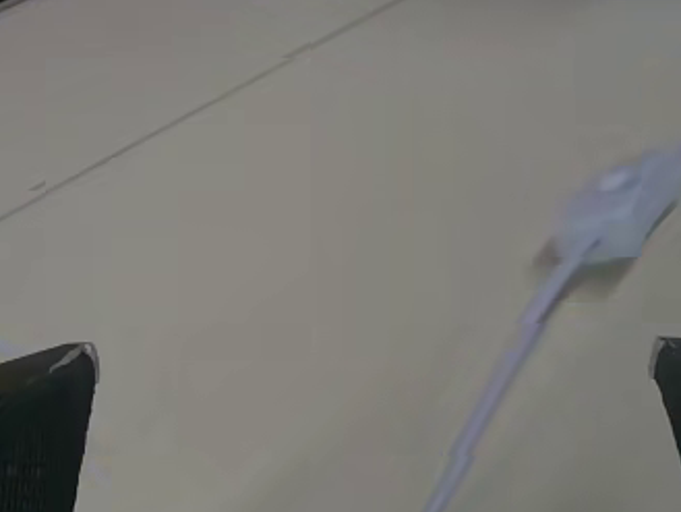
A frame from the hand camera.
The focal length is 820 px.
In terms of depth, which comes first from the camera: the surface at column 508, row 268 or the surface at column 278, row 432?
the surface at column 278, row 432
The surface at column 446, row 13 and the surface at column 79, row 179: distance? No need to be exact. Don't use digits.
nineteen centimetres
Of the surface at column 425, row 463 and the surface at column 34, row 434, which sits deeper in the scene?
the surface at column 425, row 463
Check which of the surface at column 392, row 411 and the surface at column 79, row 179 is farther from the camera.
the surface at column 79, row 179
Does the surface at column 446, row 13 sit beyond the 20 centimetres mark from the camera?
yes
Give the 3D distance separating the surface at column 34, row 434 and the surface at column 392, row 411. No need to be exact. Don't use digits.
fifteen centimetres
